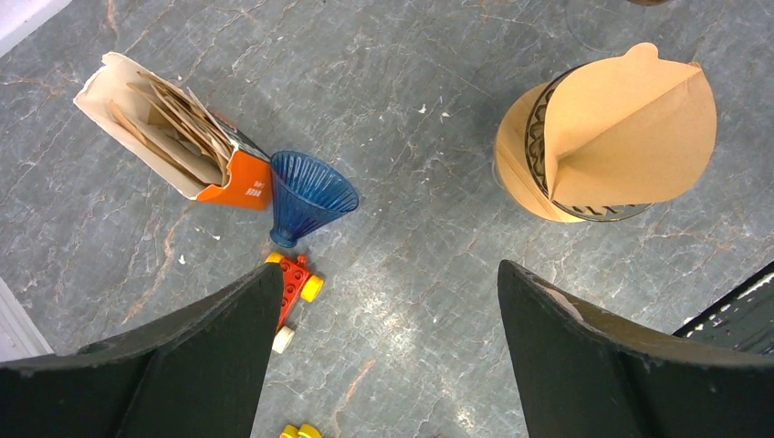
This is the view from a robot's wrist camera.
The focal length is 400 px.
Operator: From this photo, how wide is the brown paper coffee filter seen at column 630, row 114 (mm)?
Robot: I'd put it at 106 millimeters.
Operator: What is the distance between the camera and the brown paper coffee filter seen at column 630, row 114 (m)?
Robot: About 0.279 meters.
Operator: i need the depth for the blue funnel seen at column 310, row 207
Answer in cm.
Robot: 35.8 centimeters, roughly.
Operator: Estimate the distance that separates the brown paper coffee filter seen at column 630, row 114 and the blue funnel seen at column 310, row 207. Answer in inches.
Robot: Approximately 10.4 inches.
